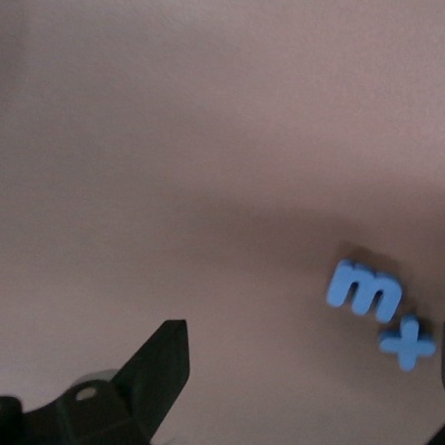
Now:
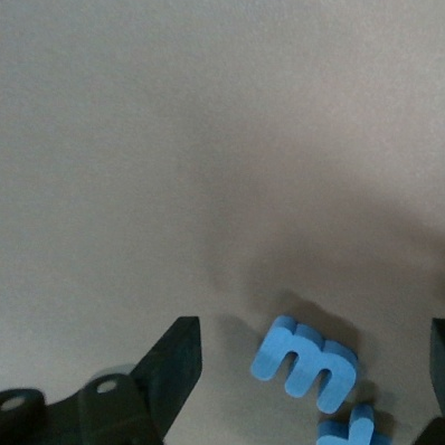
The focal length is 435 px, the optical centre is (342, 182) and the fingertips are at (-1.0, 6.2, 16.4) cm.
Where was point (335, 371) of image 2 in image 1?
[387, 290]
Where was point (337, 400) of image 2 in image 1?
[390, 312]
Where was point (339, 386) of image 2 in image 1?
[390, 301]
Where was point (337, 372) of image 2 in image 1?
[388, 291]
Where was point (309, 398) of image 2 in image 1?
[370, 313]
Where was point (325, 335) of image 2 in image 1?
[376, 268]
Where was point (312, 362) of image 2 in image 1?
[370, 287]
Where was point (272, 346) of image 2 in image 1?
[340, 280]
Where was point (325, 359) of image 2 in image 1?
[379, 283]
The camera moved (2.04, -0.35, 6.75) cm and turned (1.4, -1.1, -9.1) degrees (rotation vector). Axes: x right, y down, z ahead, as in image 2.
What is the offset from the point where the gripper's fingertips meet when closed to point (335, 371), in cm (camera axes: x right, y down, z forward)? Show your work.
Match in image 1: (387, 290)
Lens distortion: small
With the camera's turn undone = (387, 290) rotated by (-1.4, 1.1, 9.1) degrees = (377, 308)
Parallax in y = 308 - 371 = -63 px
Pixels from centre = 308 - 182 = 126 px
Depth = (focal length * move down - pixels from centre * move ahead) / parallax = (435 * (-0.35) - 126 * 6.75) / (-63) = (-152.25 - 850.5) / (-63) = -1002.75 / (-63) = 15.9 cm
Right of the camera = (x - centre x) * depth / focal length = (335 - 342) * 15.9 / 435 = -0.3 cm
Down from the camera = (y - centre y) * depth / focal length = (371 - 182) * 15.9 / 435 = 6.9 cm
From the fingertips = (right, down, depth) - fingertips = (-0.3, 6.9, 15.9) - (-1.0, 6.2, 16.4) = (0.7, 0.7, -0.5) cm
If I closed now, would that point be between the fingertips? yes
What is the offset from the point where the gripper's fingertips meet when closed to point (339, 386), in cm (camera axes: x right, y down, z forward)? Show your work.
Match in image 1: (390, 301)
Lens distortion: small
With the camera's turn undone = (390, 301) rotated by (-1.4, 1.1, 9.1) degrees = (378, 320)
Parallax in y = 320 - 386 = -66 px
Pixels from centre = 320 - 182 = 138 px
Depth = (focal length * move down - pixels from centre * move ahead) / parallax = (435 * (-0.35) - 138 * 6.75) / (-66) = (-152.25 - 931.5) / (-66) = -1083.75 / (-66) = 16.4 cm
Right of the camera = (x - centre x) * depth / focal length = (339 - 342) * 16.4 / 435 = -0.1 cm
Down from the camera = (y - centre y) * depth / focal length = (386 - 182) * 16.4 / 435 = 7.7 cm
From the fingertips = (right, down, depth) - fingertips = (-0.1, 7.7, 16.4) - (-1.0, 6.2, 16.4) = (0.9, 1.5, 0.0) cm
If I closed now, would that point be between the fingertips? maybe
